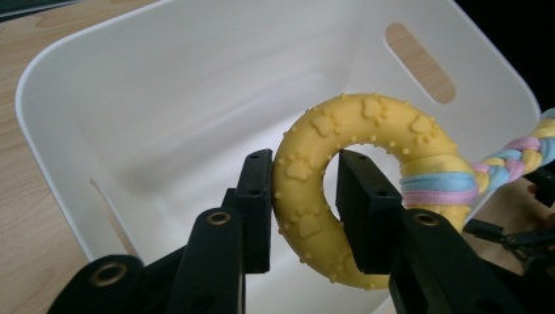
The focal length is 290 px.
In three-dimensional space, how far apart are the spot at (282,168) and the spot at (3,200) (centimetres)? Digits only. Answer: 26.4
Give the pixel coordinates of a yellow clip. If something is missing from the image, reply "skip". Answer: skip
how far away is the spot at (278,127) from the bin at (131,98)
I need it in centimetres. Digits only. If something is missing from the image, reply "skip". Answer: 14.7
